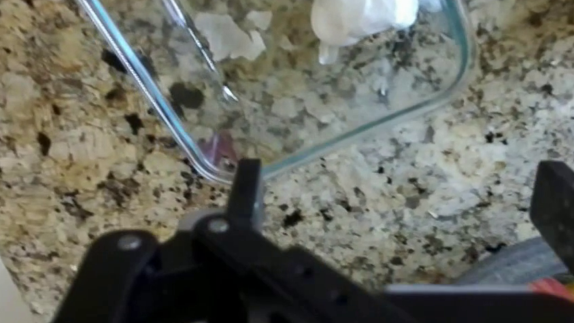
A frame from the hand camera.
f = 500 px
### If I'm looking through this camera, how far away is the spot at (230, 205) (millimetres)? Reply in plain English.
Depth: 128mm.

### If I'm looking through this camera, how far away is the spot at (54, 189) (millimetres)? Reply in plain English.
Depth: 375mm.

### If I'm looking through this camera, how far away is the spot at (450, 85) (millimetres)? Reply in plain English.
Depth: 312mm.

### If I'm looking through this camera, how far away is the spot at (123, 261) (millimetres)? Reply in plain English.
Depth: 103mm.

